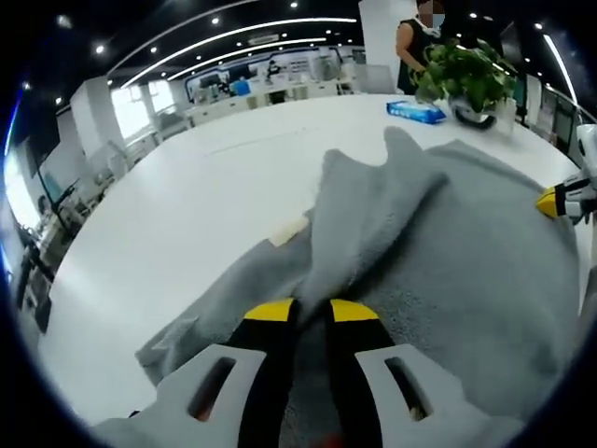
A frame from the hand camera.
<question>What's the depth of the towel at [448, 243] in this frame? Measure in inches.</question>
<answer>Approximately 5.3 inches.</answer>
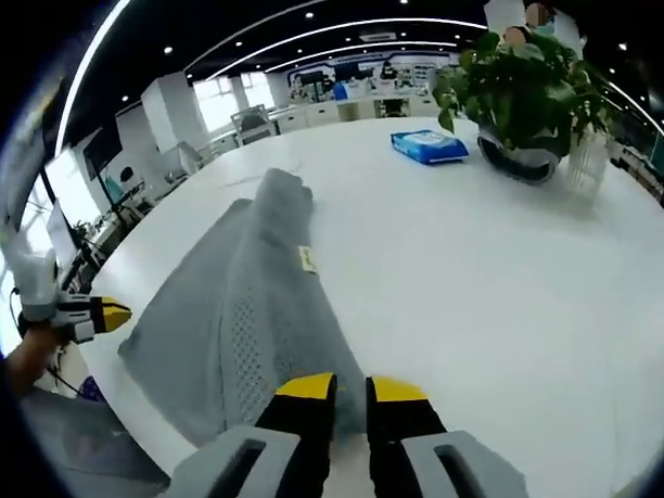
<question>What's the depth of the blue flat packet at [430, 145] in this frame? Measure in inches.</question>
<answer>Approximately 15.1 inches.</answer>
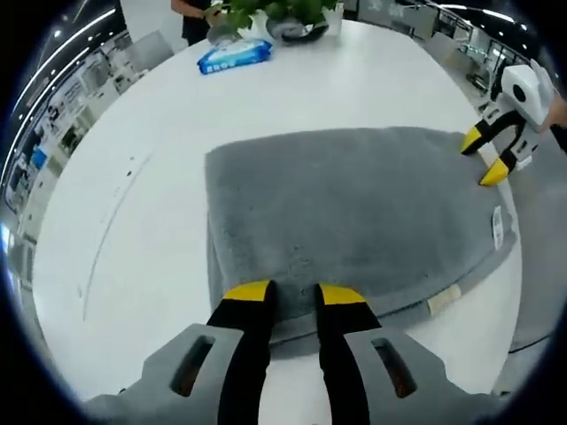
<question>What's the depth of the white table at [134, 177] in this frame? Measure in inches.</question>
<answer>Approximately 7.3 inches.</answer>
